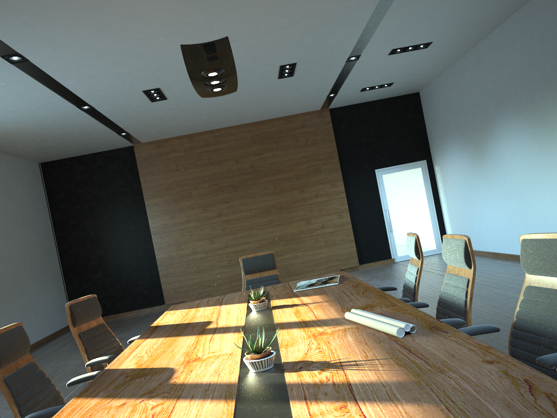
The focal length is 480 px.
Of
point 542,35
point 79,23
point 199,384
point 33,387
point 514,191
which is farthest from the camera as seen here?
point 514,191

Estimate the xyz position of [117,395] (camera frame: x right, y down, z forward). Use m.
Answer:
(-0.72, 0.73, 2.15)

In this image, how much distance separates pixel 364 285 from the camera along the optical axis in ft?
12.5

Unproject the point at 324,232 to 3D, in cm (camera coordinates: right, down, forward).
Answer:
(103, 2, 1084)

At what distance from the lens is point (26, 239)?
941 cm

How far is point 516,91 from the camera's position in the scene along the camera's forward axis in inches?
286

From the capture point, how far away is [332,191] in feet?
35.6

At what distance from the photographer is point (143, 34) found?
5.25 meters

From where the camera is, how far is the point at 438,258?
1024cm

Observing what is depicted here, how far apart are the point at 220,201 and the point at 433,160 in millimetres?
4927

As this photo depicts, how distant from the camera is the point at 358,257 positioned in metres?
11.0

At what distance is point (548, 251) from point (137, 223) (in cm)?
958

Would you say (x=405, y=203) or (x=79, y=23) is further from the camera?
(x=405, y=203)

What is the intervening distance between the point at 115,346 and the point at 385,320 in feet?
8.56

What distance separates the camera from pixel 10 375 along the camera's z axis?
2734mm

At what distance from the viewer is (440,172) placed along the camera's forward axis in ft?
35.1

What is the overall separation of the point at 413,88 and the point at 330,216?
3323mm

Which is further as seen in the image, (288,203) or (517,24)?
(288,203)

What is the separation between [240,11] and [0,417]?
4.94m

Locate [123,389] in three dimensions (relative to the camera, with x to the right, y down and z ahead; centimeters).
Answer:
(-71, 73, 222)

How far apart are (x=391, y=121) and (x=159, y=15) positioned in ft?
23.5

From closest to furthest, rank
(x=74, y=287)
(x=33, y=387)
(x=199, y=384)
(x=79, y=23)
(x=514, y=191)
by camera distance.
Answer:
(x=199, y=384), (x=33, y=387), (x=79, y=23), (x=514, y=191), (x=74, y=287)

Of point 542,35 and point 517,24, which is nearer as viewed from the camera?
point 542,35
